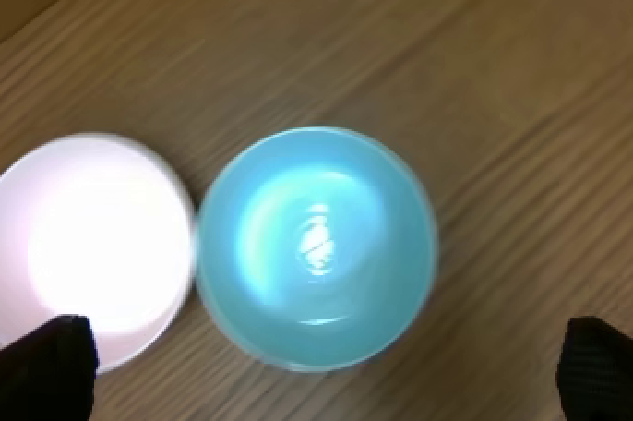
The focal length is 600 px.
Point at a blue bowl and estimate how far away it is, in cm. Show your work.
Location: (316, 215)
Opposite edges: (317, 128), (317, 370)
Size in pixels = 370 - 128 = 242 px
True size ~ 12.7 cm
Distance = focal length * true size / size in pixels = 600 * 12.7 / 242 = 31.5 cm
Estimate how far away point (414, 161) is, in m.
0.35
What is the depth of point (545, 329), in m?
0.33
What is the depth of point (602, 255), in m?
0.34
